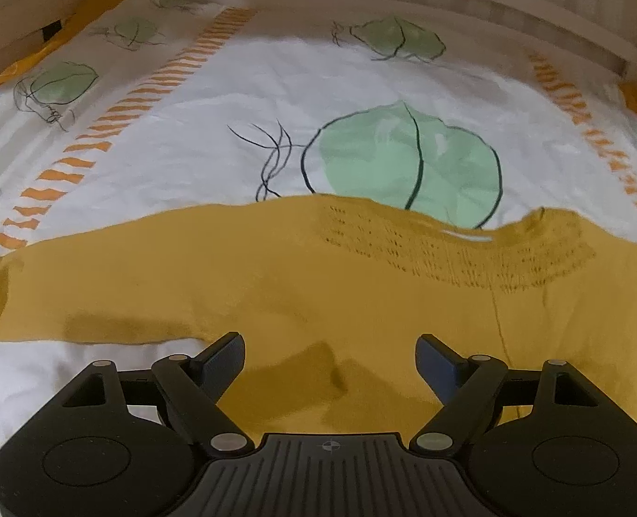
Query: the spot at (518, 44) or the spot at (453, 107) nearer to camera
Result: spot at (453, 107)
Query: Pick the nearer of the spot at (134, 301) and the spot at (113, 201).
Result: spot at (134, 301)
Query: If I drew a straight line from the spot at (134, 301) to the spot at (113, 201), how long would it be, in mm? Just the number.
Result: 138
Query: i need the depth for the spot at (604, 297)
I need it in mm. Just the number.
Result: 231
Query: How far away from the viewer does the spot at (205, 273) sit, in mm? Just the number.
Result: 248
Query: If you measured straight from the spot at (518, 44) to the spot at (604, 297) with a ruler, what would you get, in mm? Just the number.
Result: 847
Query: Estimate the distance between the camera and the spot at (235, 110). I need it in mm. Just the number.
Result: 432
